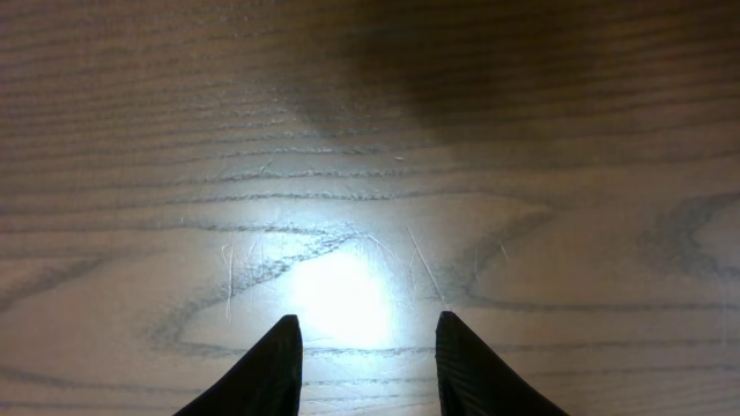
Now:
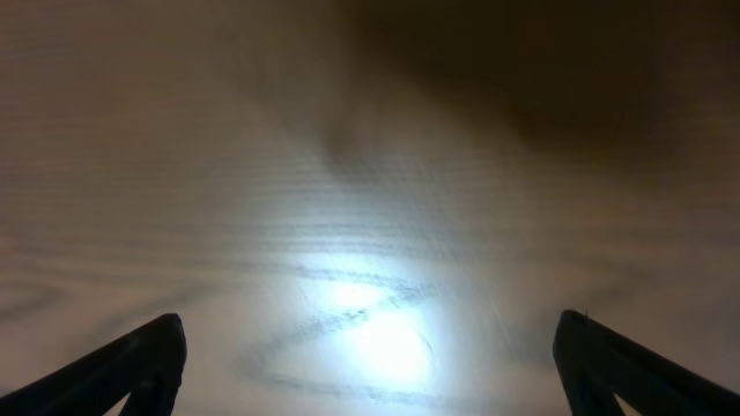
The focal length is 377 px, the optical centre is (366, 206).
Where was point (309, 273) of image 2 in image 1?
[217, 226]
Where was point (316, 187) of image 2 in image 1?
[213, 128]
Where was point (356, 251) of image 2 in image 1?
[266, 197]
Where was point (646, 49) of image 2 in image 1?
out of view
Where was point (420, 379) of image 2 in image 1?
[348, 328]
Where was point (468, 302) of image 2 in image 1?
[390, 243]
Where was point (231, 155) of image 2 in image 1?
[109, 95]
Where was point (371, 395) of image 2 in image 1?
hidden
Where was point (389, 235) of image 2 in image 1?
[299, 177]
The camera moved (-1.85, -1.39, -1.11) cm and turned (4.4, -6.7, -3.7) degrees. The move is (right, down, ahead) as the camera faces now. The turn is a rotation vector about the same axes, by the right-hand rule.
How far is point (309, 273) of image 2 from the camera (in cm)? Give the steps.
In image 1: (217, 226)
Lens distortion: small
Corrected for the turn = (217, 226) rotated by (-4.4, 6.7, 3.7) degrees = (263, 246)
Parallax in x = 263 − 309 = -46 px
Pixels from centre = 263 − 366 = -103 px
Depth = (focal length × move right − pixels from centre × move ahead) ÷ parallax = (377 × (-1.85) − (-103) × (-1.11)) ÷ (-46) = (-697.45 − 114.33) ÷ (-46) = -811.78 ÷ (-46) = 17.6 cm
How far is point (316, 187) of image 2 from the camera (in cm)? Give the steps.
In image 1: (213, 128)
Lens distortion: small
Corrected for the turn = (213, 128) rotated by (-4.4, 6.7, 3.7) degrees = (268, 152)
Parallax in x = 268 − 316 = -48 px
Pixels from centre = 268 − 366 = -98 px
Depth = (focal length × move right − pixels from centre × move ahead) ÷ parallax = (377 × (-1.85) − (-98) × (-1.11)) ÷ (-48) = (-697.45 − 108.78) ÷ (-48) = -806.23 ÷ (-48) = 16.8 cm
